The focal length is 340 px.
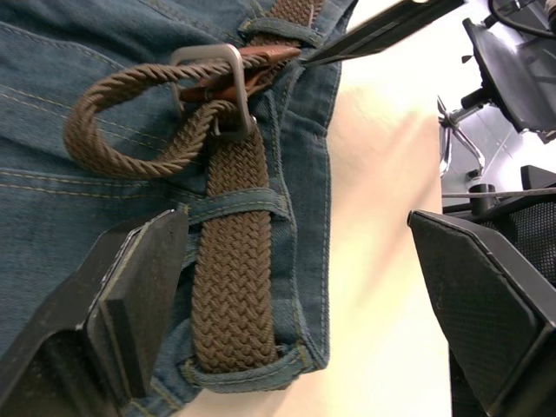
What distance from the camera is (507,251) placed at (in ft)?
0.228

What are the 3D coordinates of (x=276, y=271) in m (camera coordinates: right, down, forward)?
(0.000, 0.028, 0.147)

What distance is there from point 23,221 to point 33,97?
57 millimetres

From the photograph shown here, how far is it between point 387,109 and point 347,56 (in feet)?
0.296

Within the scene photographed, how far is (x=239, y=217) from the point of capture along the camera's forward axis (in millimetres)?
146

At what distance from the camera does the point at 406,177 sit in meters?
0.256

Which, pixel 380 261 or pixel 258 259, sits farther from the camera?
pixel 380 261

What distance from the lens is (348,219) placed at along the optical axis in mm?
216

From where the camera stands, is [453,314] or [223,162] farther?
[223,162]

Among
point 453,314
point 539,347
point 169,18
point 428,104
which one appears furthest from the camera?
point 428,104

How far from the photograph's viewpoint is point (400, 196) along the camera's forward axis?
0.246 metres

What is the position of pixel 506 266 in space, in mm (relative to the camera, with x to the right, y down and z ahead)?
(44, 11, 65)

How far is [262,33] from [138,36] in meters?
0.075

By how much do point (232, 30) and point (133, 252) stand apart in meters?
0.194

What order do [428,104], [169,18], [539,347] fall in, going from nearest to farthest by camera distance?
[539,347] → [169,18] → [428,104]

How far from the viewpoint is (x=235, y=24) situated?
0.222 m

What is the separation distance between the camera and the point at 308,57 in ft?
0.653

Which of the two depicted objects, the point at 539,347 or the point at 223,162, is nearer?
the point at 539,347

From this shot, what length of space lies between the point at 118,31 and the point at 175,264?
0.145m

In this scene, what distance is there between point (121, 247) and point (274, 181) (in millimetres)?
111

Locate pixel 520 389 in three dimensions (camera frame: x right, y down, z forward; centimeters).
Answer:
(4.4, 3.3, 6.1)

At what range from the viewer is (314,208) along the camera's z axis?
191 mm

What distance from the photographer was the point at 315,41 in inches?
8.37
